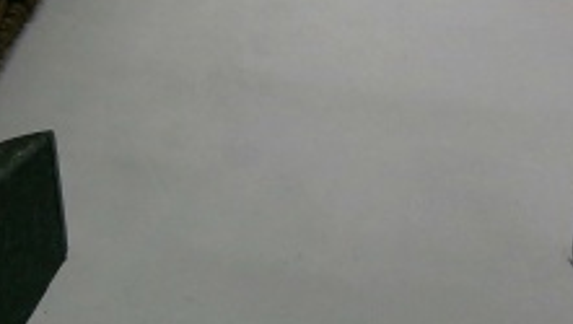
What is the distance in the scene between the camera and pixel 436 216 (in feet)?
0.55

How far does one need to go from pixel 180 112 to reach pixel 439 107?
0.09 meters

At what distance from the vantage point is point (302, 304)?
0.489 feet

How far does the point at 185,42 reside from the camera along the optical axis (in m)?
0.20

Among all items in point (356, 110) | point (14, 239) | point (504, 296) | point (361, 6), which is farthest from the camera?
point (361, 6)

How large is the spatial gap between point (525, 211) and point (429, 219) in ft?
0.10

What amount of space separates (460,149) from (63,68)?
0.14 m

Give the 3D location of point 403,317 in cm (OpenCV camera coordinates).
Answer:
(3.0, 4.0, 14.9)

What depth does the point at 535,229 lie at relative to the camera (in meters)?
0.17

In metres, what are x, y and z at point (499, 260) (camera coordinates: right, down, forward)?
(0.059, 0.027, 0.160)

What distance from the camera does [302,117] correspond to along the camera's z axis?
0.18 metres

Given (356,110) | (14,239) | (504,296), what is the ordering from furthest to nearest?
(356,110) → (504,296) → (14,239)

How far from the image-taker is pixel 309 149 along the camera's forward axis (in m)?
0.18

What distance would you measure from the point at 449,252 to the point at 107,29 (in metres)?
0.14

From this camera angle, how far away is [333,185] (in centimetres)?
17.1

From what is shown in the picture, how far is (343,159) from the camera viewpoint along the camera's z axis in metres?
0.18

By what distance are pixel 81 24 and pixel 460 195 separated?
14.6 cm

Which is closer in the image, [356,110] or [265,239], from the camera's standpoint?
[265,239]

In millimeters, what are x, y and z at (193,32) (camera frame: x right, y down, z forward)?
(-35, -48, 205)

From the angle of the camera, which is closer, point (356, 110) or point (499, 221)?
point (499, 221)

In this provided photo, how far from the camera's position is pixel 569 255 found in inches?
6.40

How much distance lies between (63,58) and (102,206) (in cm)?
6.4

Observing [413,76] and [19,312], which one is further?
[413,76]
